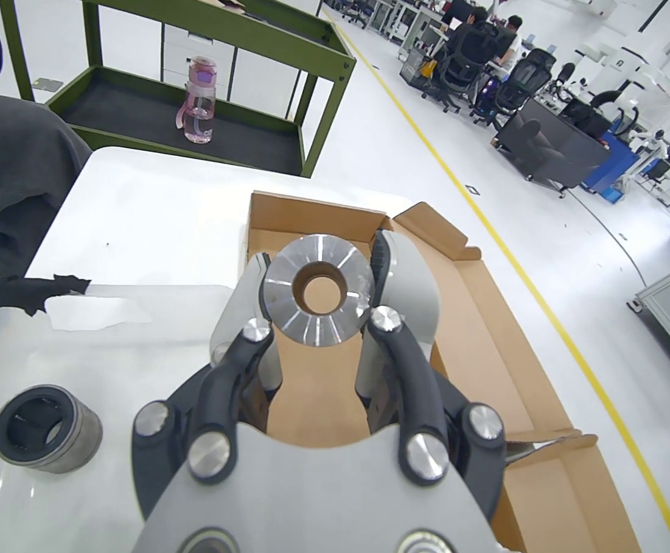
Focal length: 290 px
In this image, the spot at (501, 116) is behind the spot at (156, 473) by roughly 401.3 cm.
